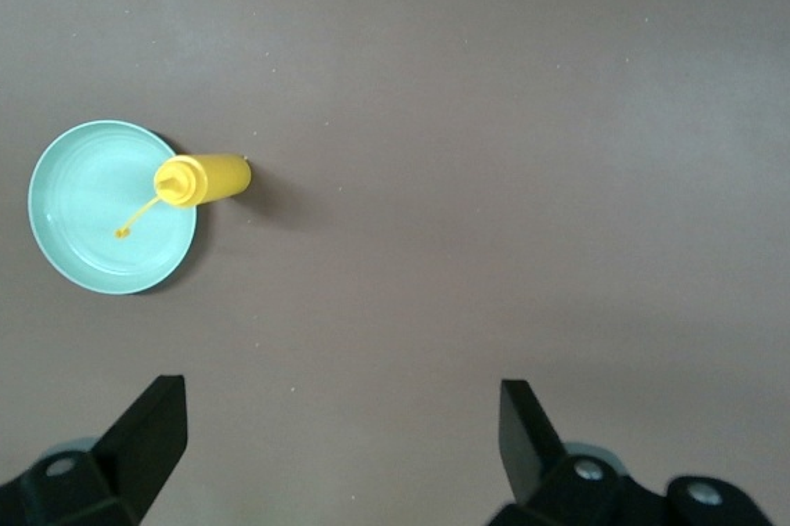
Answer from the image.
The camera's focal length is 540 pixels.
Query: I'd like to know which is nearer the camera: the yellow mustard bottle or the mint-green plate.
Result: Should be the yellow mustard bottle.
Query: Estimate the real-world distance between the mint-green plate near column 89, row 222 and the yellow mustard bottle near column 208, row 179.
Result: About 216 millimetres, straight-line.
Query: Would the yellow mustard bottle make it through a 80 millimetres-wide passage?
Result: Yes
